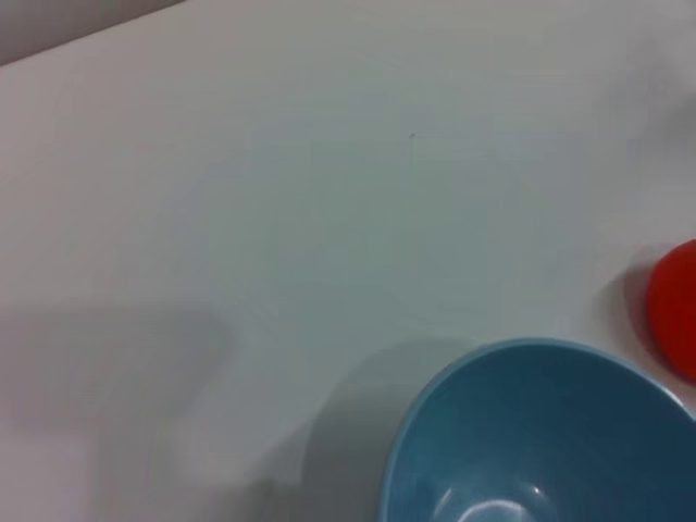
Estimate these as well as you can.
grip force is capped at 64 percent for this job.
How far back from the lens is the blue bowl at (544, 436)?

286 mm

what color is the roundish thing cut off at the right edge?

bright red

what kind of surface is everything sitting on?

it's a plain, smooth white surface.

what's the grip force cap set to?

64 percent

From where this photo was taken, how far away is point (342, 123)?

387 mm

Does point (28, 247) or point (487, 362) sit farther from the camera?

point (28, 247)

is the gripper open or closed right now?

i can't tell, since no gripper fingers are visible in the photo.

